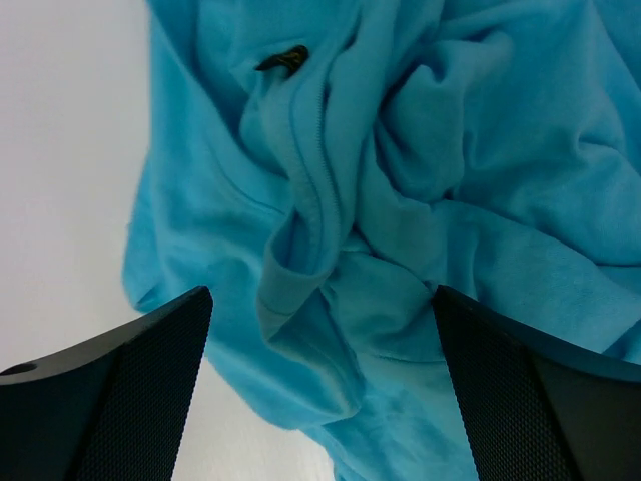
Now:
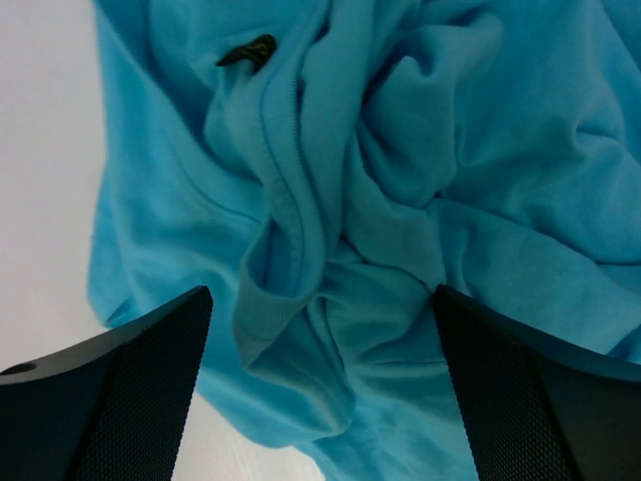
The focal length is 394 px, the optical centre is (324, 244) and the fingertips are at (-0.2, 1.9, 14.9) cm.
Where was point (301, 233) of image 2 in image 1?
[320, 220]
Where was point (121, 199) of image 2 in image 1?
[161, 189]
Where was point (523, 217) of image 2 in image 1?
[528, 219]
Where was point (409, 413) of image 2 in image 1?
[415, 400]
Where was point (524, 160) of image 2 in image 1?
[529, 166]
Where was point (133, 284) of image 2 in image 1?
[165, 268]
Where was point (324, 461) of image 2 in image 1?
[334, 445]
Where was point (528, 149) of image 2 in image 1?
[533, 156]
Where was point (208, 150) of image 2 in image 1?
[243, 147]
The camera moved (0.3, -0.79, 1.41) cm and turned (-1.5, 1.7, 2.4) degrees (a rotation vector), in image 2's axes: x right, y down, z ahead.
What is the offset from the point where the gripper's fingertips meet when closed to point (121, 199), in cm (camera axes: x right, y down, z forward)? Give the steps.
In image 1: (161, 189)
Lens distortion: small
Without the rotation = (161, 189) rotated by (1.5, -1.7, -2.4) degrees = (144, 185)
Parallax in x = 144 - 121 = 23 px
Pixels from centre = 144 - 324 = -180 px
Depth = (focal length · move right - pixels from centre · move ahead) / parallax = (394 · 0.3 - (-180) · 1.41) / 23 = (118.2 - (-253.8)) / 23 = 372 / 23 = 16.2 cm
Right of the camera = (x - centre x) · depth / focal length = (121 - 324) · 16.2 / 394 = -8.3 cm
Down from the camera = (y - centre y) · depth / focal length = (199 - 244) · 16.2 / 394 = -1.9 cm
Offset = (right, down, depth) - fingertips = (-8.3, -1.9, 16.2) - (-0.2, 1.9, 14.9) = (-8.1, -3.8, 1.3) cm
If I closed now, would that point be between the fingertips? no
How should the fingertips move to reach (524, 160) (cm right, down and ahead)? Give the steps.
In image 1: (529, 166)
Lens distortion: small, but there's too little parallax to triangulate reliably
Depth ≈ 13.3 cm
Right of the camera = (x - centre x) · depth / focal length = (524 - 324) · 13.3 / 394 = 6.8 cm
Down from the camera = (y - centre y) · depth / focal length = (160 - 244) · 13.3 / 394 = -2.8 cm
Offset = (right, down, depth) - fingertips = (6.8, -2.8, 13.3) - (-0.2, 1.9, 14.9) = (7.0, -4.7, -1.6) cm
If I closed now, would that point be between the fingertips? no
